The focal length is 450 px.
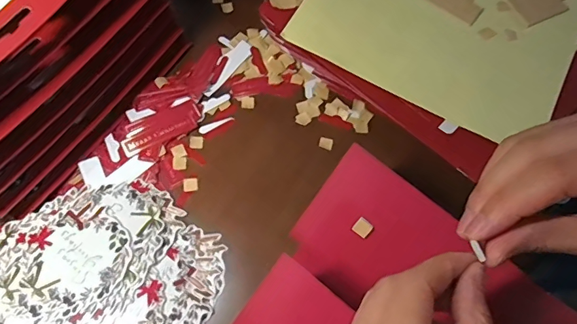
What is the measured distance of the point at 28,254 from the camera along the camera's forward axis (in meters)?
0.297

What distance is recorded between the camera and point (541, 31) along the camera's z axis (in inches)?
14.82

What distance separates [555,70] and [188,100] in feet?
0.985

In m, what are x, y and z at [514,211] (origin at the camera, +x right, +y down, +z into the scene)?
(0.096, 0.021, 0.192)

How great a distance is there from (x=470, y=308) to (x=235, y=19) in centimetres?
31.3

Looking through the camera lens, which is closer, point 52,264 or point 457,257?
point 457,257

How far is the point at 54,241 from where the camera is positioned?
0.993 feet

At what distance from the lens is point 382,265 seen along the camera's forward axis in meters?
0.297

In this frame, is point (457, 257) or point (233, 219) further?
point (233, 219)

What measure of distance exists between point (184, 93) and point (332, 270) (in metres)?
0.183

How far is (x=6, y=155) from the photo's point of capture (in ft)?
0.963

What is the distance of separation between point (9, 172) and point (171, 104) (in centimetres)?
12.3

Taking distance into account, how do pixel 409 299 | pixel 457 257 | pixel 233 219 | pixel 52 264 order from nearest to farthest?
1. pixel 409 299
2. pixel 457 257
3. pixel 52 264
4. pixel 233 219

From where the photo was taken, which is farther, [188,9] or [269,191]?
[188,9]

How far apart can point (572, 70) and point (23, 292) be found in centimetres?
43.8

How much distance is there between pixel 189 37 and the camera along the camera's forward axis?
393 millimetres

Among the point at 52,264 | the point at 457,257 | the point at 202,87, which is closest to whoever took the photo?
the point at 457,257

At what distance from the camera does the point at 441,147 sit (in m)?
0.332

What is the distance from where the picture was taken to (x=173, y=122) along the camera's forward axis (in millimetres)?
359

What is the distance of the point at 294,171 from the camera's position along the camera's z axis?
13.96 inches

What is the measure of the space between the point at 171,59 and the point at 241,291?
0.647 ft

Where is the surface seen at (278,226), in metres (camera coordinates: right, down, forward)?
(-0.008, 0.049, 0.338)

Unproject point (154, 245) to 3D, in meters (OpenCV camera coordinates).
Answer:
(-0.094, 0.059, 0.316)
